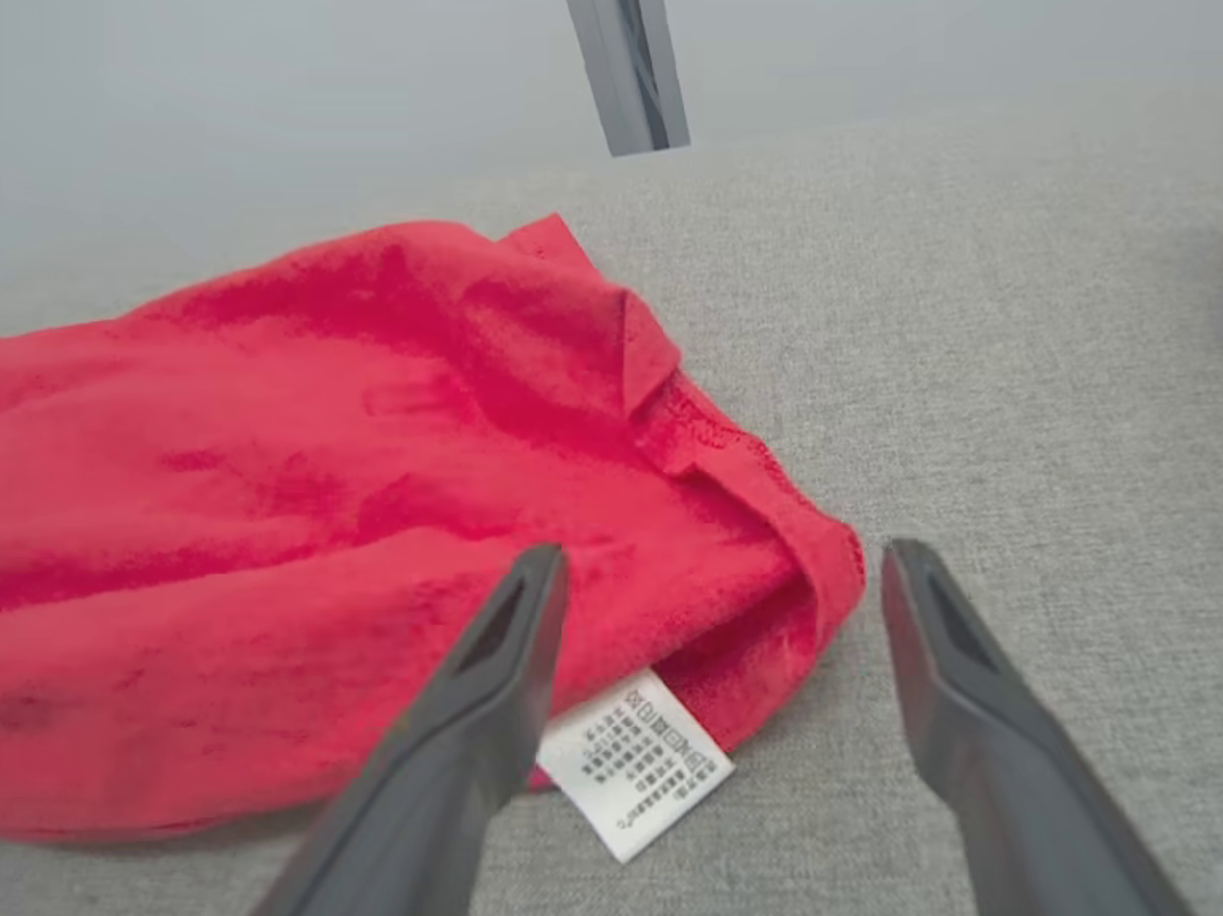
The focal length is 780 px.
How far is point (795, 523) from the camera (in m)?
0.136
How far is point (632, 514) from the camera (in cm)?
17.0
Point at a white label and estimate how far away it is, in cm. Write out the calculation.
Location: (632, 762)
Endpoints: (584, 702), (679, 818)
Apparent size = sqrt((679 - 584)**2 + (818 - 702)**2) = 150 px
Real size ~ 2.6 cm
Depth = focal length * real size / apparent size = 780 * 2.6 / 150 = 13.5 cm
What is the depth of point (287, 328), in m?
0.226
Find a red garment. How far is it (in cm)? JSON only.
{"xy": [102, 551], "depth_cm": 15.8}
